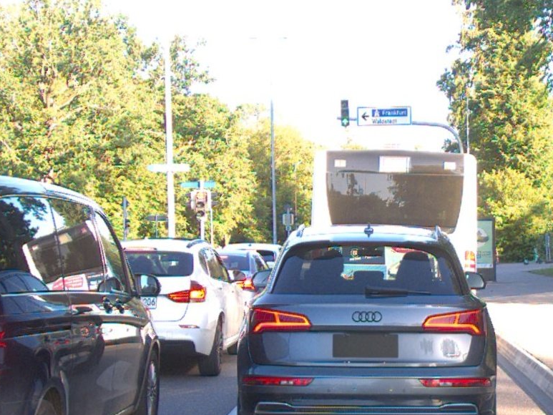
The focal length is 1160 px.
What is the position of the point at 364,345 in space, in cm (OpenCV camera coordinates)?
(58, 87, 761)

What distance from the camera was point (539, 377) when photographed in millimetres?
13023

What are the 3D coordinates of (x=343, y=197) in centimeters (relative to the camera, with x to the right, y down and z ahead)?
(100, -15, 1720)

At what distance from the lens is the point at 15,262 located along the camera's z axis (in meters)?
5.89

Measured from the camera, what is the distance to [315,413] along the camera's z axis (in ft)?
25.0

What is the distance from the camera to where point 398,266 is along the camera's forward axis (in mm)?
7679

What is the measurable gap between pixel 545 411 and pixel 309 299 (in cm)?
382

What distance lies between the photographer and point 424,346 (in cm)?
760

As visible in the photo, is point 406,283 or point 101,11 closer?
point 406,283

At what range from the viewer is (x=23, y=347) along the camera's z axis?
5.97 metres

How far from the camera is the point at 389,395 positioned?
7.52 metres

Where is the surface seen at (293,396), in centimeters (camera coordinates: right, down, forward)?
(11, 119, 761)

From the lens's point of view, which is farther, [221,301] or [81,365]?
[221,301]

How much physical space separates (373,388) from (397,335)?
367mm

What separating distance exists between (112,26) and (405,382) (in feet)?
198

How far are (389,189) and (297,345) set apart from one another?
9618mm

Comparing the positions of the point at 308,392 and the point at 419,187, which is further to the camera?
the point at 419,187

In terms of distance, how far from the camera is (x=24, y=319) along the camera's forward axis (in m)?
6.03

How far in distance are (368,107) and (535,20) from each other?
6041 mm

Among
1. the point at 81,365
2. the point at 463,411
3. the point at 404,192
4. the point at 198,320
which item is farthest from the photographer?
the point at 404,192

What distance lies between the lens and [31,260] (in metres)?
6.25

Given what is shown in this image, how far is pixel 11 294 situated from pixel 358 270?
2642 millimetres

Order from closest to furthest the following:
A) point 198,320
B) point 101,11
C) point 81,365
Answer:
1. point 81,365
2. point 198,320
3. point 101,11
